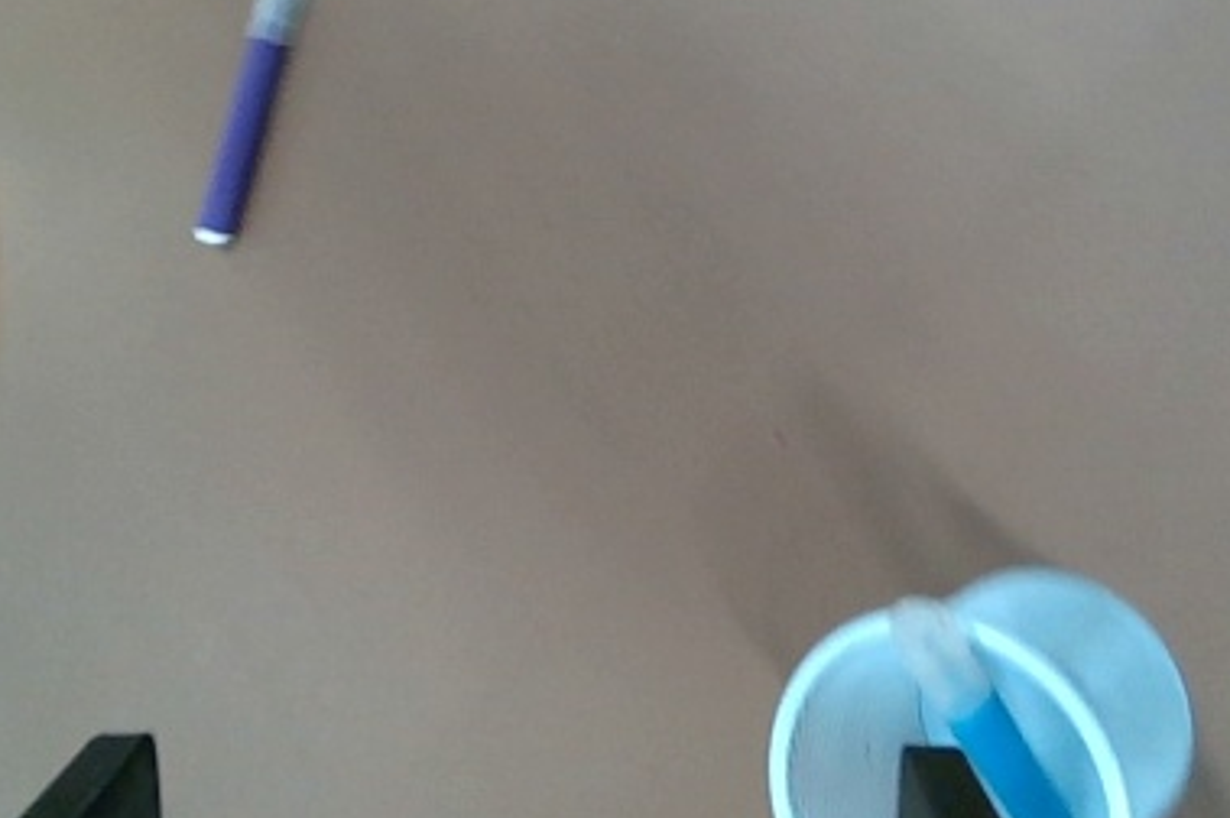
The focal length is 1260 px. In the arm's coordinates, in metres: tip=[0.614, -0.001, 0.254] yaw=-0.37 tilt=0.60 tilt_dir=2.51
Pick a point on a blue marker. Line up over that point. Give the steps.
Blue marker: at (929, 637)
Spot straight below the gripper: (1048, 535)
Error right in the picture: about -0.001 m
Error up in the picture: about -0.011 m
Picture right, in the arm's axes = (cos(yaw), sin(yaw)) = (cos(-0.37), sin(-0.37)) = (0.932, -0.362)
Picture up, in the arm's axes = (-sin(yaw), cos(yaw)) = (0.362, 0.932)
Move = error right * picture right + error up * picture up = -0.001 * (0.932, -0.362) + (-0.011) * (0.362, 0.932) = (-0.005, -0.010) m
Goal = tip + move = (0.614, -0.001) + (-0.005, -0.010) = (0.609, -0.011) m
Distance to move = sqrt((-0.005)^2 + (-0.010)^2) = 0.011 m
Already lined up (within 0.02 m)? 0.011 < 0.02, so yes
